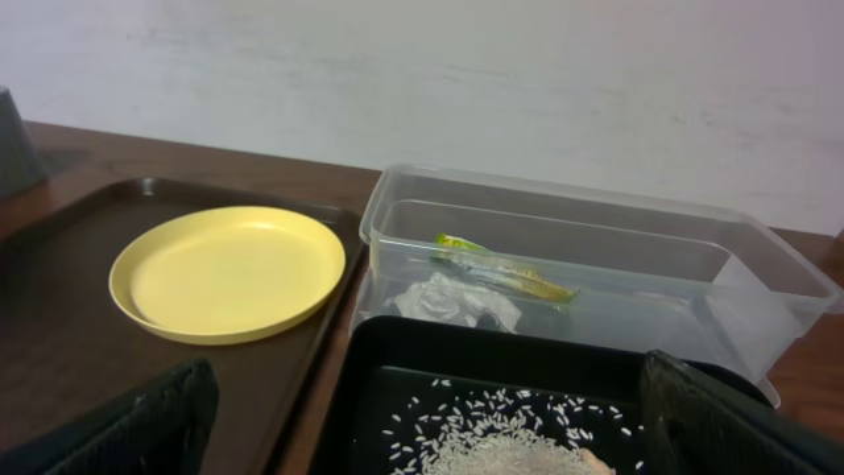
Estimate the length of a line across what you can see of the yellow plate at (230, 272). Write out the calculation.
Actual span: about 18.0 cm
Edges: (111, 275), (340, 275)
Apparent span = 340 - 111 = 229 px
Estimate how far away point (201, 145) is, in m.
0.62
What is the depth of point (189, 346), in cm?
30.7
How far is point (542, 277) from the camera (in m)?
0.30
